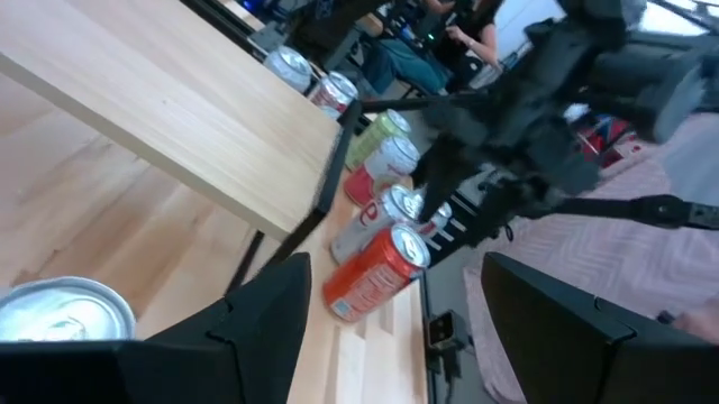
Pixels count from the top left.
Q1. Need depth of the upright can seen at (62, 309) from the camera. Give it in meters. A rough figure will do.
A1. roughly 0.15 meters

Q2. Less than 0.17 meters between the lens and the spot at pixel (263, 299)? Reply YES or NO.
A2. YES

